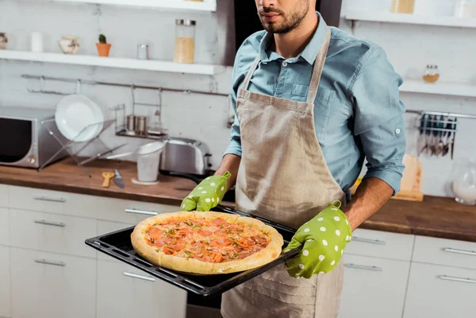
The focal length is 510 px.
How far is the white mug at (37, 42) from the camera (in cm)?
287.1
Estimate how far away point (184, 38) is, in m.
2.625
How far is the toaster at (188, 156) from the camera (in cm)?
271.1
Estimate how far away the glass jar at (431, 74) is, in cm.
253.9
